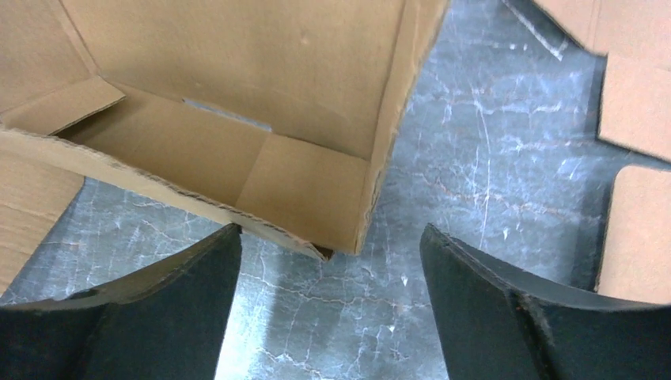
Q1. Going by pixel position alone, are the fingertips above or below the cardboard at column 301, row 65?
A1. below

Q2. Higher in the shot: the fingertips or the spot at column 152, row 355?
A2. the fingertips

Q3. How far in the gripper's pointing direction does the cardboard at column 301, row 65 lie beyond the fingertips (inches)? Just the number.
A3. 2.0

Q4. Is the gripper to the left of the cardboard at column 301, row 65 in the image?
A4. no

